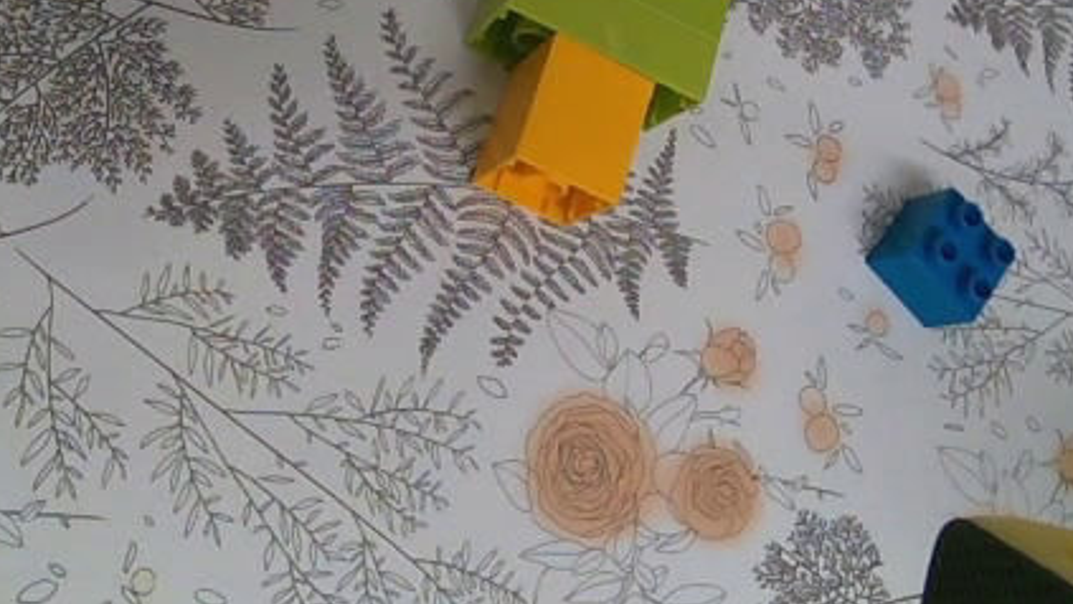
<question>Does the blue lego brick measure wider than 2.9 inches across?</question>
<answer>no</answer>
